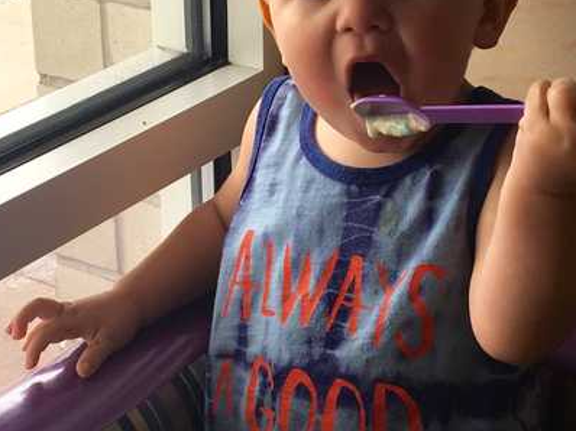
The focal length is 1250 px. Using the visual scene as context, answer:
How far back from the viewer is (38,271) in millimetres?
1610

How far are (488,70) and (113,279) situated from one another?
2.00 ft

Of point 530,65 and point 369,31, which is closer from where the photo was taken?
point 369,31

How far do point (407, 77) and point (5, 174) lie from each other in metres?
0.38

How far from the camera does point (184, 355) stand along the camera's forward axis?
1020mm

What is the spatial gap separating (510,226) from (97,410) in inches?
13.5

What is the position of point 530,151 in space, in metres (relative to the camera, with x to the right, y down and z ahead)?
(0.14, -0.04, 0.74)

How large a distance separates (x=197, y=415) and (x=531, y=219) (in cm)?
36

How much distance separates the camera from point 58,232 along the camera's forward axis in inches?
41.8

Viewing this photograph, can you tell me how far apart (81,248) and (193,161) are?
39cm

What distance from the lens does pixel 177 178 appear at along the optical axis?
1.20 meters

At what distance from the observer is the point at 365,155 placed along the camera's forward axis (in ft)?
3.13

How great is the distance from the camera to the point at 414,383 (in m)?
0.91

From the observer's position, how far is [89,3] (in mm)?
1368

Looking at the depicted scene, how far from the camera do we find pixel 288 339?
96cm

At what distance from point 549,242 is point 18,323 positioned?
0.41 m

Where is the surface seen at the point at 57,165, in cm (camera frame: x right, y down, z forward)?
(-20, -4, 107)

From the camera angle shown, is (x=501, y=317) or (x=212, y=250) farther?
(x=212, y=250)

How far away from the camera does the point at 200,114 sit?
3.95 ft

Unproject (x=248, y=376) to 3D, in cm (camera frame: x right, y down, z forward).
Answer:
(-3, 13, 98)

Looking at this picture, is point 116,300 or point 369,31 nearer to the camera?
point 369,31
